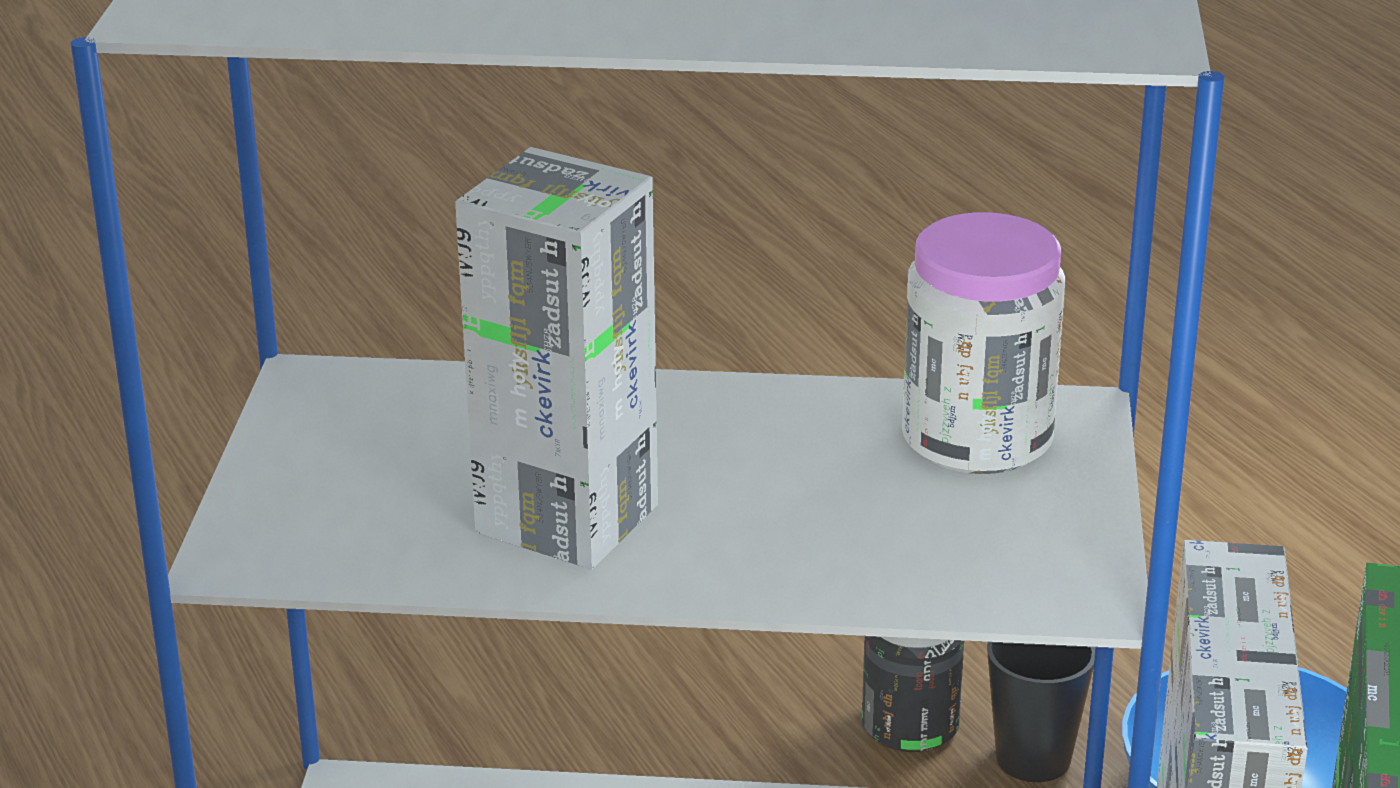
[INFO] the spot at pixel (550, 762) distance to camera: 1.73 m
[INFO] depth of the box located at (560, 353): 1.31 m
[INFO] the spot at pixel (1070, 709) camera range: 1.68 m
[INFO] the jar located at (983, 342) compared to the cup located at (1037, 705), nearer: The jar
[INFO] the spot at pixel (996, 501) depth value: 1.43 m
